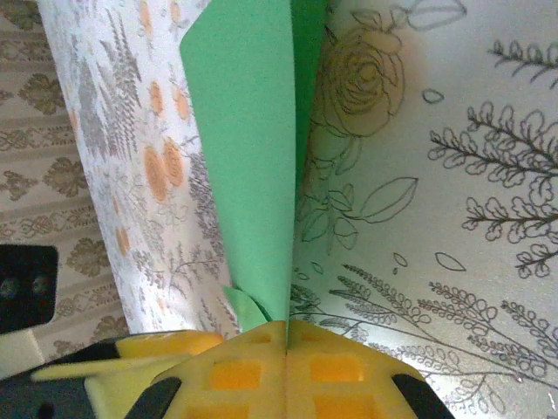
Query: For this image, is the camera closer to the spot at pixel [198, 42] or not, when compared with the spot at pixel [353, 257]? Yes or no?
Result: no
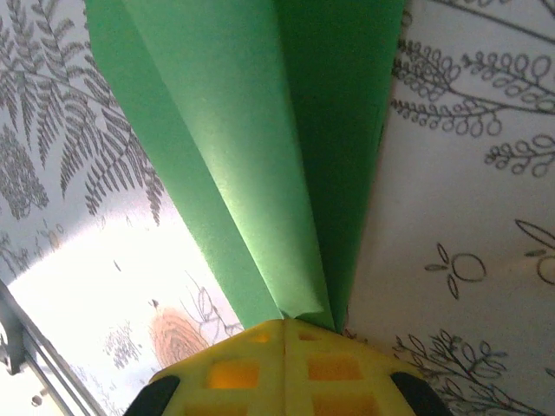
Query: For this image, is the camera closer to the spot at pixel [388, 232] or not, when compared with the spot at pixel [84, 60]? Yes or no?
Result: yes
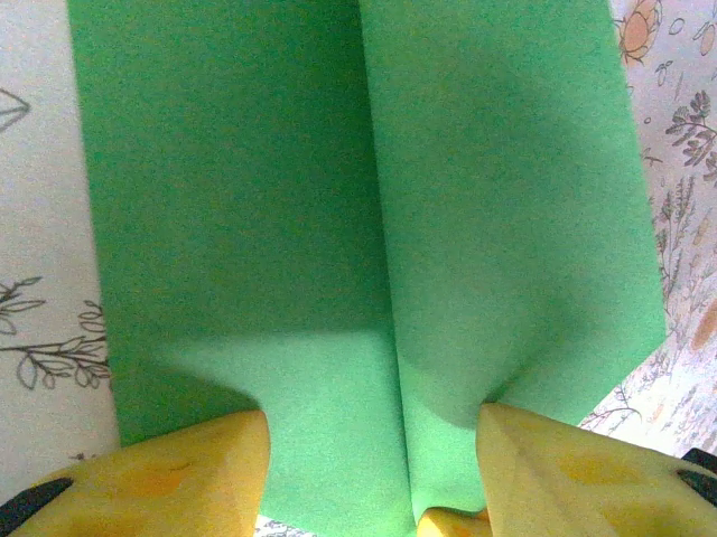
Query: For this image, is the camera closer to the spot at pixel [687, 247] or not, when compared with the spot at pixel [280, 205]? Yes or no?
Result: no
